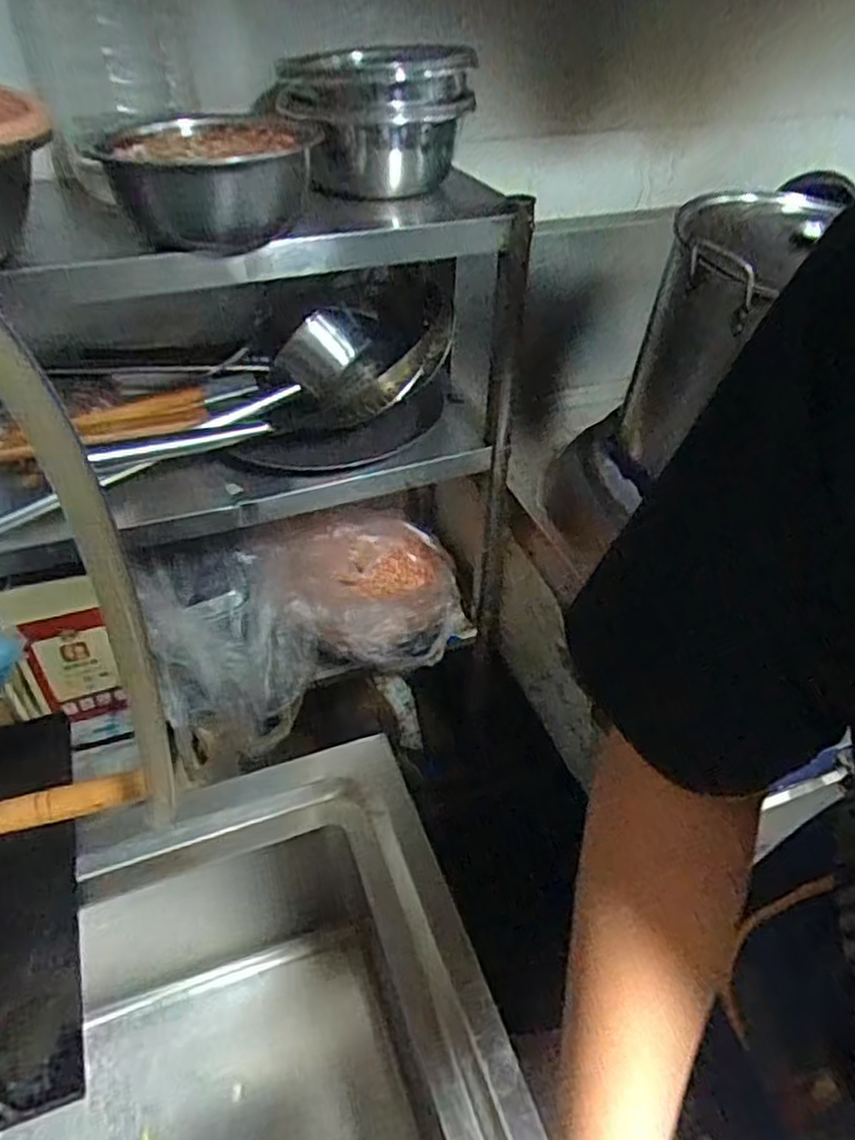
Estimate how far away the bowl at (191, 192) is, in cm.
72.8
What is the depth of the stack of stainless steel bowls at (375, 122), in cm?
85.3
